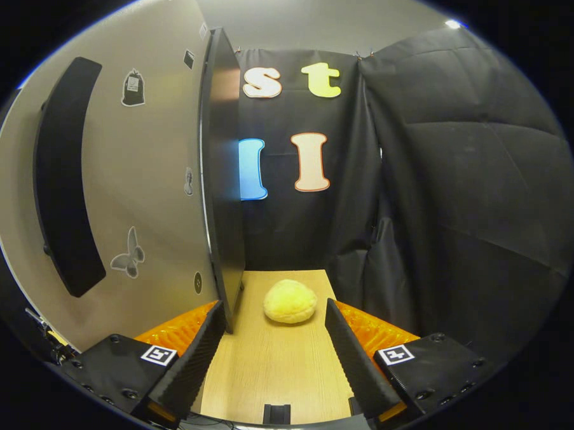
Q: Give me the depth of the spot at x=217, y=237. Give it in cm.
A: Around 38.0 cm
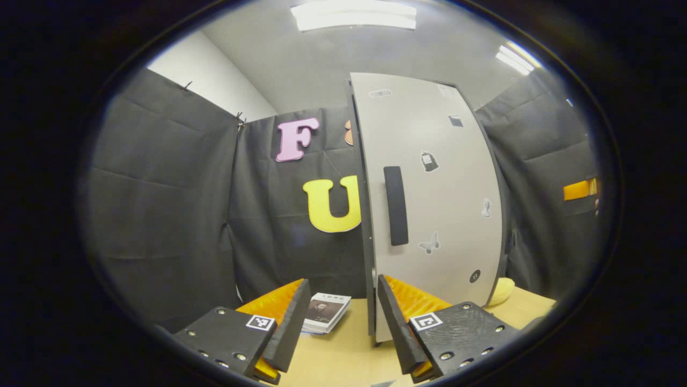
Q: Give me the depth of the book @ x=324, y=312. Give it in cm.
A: Around 51.3 cm
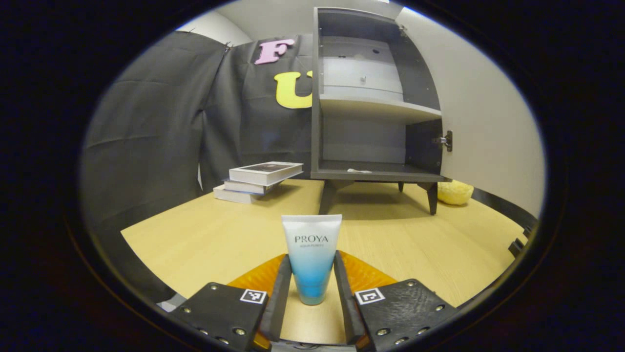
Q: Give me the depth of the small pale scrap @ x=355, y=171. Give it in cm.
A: Around 37.3 cm
